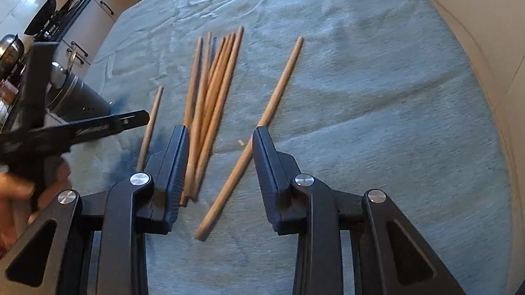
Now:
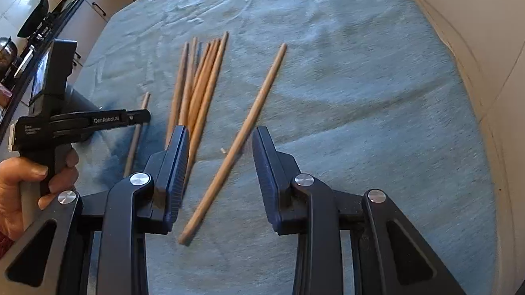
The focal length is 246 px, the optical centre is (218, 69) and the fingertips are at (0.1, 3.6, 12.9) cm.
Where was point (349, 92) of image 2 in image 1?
[367, 83]
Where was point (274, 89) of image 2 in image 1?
[292, 81]
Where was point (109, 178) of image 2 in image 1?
[120, 173]
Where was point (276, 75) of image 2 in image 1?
[294, 67]
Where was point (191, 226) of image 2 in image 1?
[208, 220]
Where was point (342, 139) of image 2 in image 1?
[362, 129]
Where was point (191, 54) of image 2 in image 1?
[205, 48]
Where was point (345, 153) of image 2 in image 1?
[366, 142]
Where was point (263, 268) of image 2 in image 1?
[284, 262]
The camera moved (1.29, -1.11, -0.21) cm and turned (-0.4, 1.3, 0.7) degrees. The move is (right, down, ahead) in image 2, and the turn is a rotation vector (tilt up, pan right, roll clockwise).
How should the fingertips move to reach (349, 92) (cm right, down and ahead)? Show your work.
In image 1: (367, 83)
Lens distortion: significant, but it mostly cancels in the depth
Corrected for the turn = (367, 83) rotated by (0.4, -1.3, -0.7) degrees = (360, 79)
Disparity in y = 79 − 92 = -13 px
Pixels from centre = 79 − 69 = 10 px
Depth = (focal length × move down − pixels from centre × move ahead) / disparity = (246 × (-1.11) − 10 × (-0.21)) / (-13) = (-273.06 − (-2.1)) / (-13) = -270.96 / (-13) = 20.8 cm
Right of the camera ≈ 12.3 cm
Down from the camera ≈ 2.2 cm
Offset = (right, down, depth) − fingertips = (12.3, 2.2, 20.8) − (0.1, 3.6, 12.9) = (12.2, -1.4, 7.9) cm
Between the fingers? no
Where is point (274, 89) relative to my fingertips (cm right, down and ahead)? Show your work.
In image 1: (292, 81)
Lens distortion: too large to triangulate
Depth ≈ 24.9 cm
Right of the camera ≈ 5.8 cm
Down from the camera ≈ 2.1 cm
Offset = (right, down, depth) − fingertips = (5.8, 2.1, 24.9) − (0.1, 3.6, 12.9) = (5.7, -1.5, 12.0) cm
Between the fingers? no
